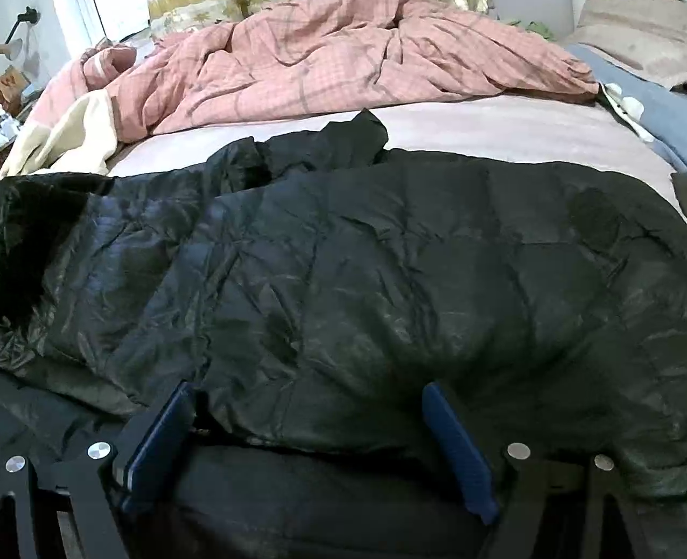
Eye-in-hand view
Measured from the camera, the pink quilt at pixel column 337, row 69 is 41 cm away.
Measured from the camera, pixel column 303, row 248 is 17 cm away.
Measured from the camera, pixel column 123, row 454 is 6 cm away.
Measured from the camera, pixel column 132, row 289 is 16 cm away.
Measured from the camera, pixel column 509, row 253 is 14 cm away.
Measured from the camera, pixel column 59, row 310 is 15 cm away.
